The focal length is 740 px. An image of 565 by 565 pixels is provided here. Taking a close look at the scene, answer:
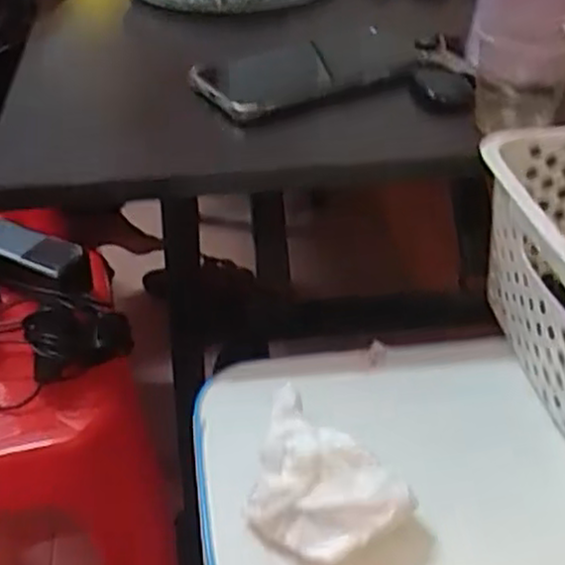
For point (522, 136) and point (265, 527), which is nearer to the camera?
point (265, 527)

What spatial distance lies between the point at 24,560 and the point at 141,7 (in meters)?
0.775

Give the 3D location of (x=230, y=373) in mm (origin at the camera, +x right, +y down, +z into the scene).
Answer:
(-32, 53, 451)

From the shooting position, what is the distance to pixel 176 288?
157.9 centimetres

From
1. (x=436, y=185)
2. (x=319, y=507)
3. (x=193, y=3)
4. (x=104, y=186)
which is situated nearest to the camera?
(x=319, y=507)

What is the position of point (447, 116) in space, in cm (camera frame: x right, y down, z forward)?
(11.3, -11.5, 51.3)

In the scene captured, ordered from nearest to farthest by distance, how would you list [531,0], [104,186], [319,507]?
[319,507]
[104,186]
[531,0]

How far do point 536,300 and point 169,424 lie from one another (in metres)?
0.958

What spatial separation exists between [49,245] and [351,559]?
51.4 cm

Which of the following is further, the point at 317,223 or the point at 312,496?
the point at 317,223

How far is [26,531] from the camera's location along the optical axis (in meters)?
1.058

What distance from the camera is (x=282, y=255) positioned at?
165.6 cm

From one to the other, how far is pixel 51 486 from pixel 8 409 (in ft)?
0.250

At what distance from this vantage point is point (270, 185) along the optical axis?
1.477 feet

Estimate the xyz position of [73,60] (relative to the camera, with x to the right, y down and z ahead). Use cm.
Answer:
(-18.3, -19.4, 61.9)

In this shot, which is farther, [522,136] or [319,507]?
[522,136]

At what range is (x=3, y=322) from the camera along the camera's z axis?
71.6 cm

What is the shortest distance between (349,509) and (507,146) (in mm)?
237

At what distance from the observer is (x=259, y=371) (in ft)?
1.498

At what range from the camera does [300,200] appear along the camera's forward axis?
162.6cm

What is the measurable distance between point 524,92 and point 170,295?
1.158 meters

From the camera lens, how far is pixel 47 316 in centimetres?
68.4

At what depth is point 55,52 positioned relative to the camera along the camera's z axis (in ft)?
2.068
